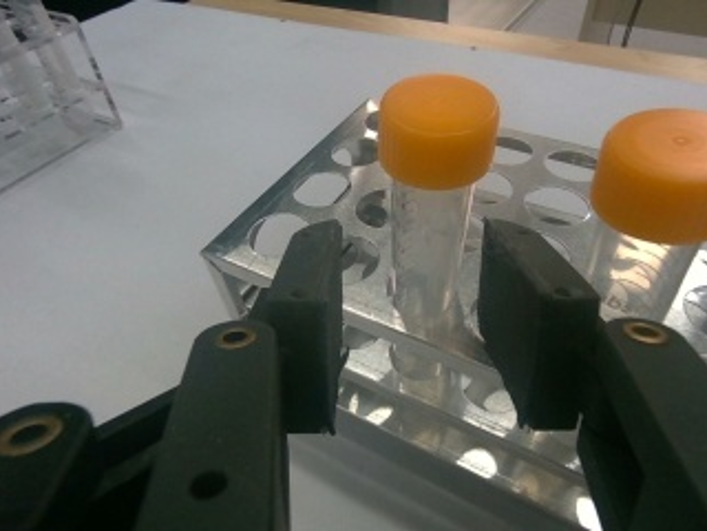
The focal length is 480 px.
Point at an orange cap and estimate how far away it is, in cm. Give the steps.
Location: (438, 127)
Edges: (438, 76), (438, 189)
Size in the image = 189 − 76 = 113 px
Physical size ≈ 1.8 cm
Depth = focal length × physical size ÷ size in the image = 480 × 1.8 ÷ 113 = 7.6 cm
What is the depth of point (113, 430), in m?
0.066
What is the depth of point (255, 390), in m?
0.063
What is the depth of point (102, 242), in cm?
25.6
